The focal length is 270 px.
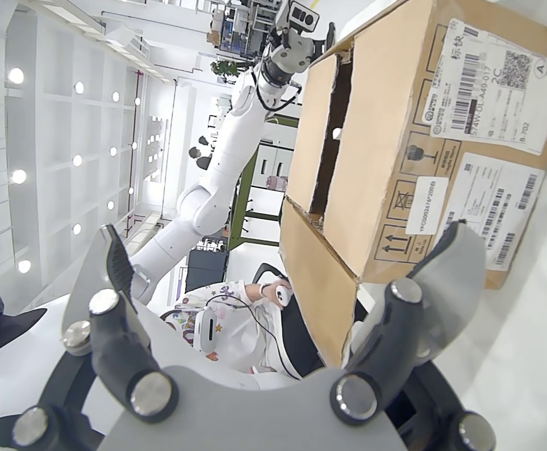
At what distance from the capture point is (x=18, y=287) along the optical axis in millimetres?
4412

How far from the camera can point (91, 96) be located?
5303 mm

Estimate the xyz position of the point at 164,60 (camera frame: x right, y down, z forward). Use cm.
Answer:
(-277.1, -415.4, 635.5)

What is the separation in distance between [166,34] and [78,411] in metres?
6.746

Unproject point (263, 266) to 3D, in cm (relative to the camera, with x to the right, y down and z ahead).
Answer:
(-5.9, 19.5, 133.0)

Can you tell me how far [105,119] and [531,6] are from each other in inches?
289.50

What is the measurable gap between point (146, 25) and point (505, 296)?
6.844m

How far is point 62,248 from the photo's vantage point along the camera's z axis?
5266mm

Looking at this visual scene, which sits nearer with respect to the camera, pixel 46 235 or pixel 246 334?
pixel 246 334

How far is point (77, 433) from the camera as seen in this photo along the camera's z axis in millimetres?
62

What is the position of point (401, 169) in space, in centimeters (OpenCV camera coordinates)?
(9.9, -4.4, 21.0)

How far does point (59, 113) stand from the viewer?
4608 mm

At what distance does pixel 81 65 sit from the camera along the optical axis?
4.847m

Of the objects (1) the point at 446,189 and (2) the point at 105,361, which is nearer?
(2) the point at 105,361

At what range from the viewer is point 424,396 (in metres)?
0.080

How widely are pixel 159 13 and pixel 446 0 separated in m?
6.694

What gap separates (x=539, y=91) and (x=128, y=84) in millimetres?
8130

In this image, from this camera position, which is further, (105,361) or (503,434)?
(503,434)

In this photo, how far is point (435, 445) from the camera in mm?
68

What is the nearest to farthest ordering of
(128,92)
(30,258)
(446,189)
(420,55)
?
(420,55)
(446,189)
(30,258)
(128,92)

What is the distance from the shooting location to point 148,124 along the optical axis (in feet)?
22.701

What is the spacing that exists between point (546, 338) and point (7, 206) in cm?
601.3

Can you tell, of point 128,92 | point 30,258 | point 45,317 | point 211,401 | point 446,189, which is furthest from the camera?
point 128,92
